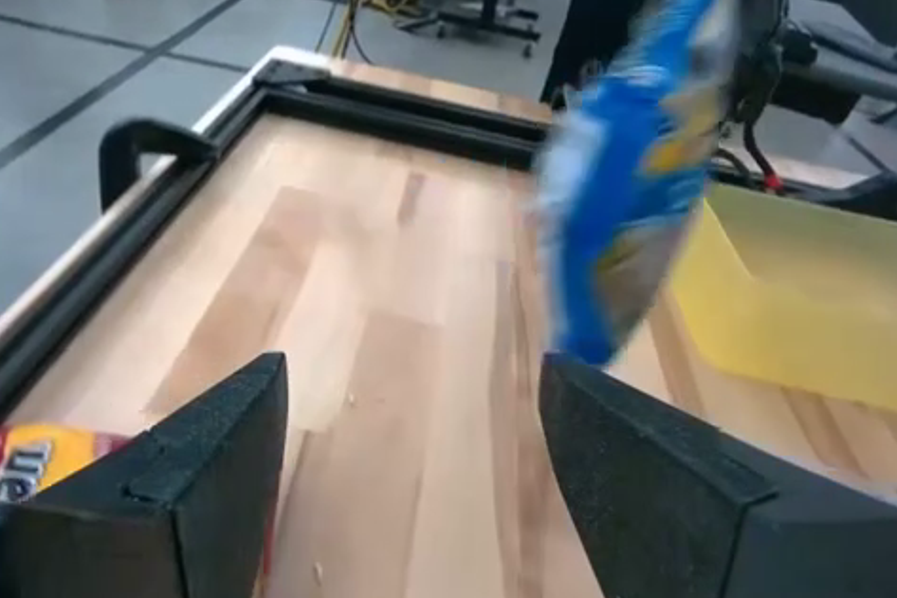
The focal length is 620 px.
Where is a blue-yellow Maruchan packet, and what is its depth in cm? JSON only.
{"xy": [634, 139], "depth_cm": 18.1}
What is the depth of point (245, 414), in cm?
8.0
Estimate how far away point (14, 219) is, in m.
1.781
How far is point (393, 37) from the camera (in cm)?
346.6
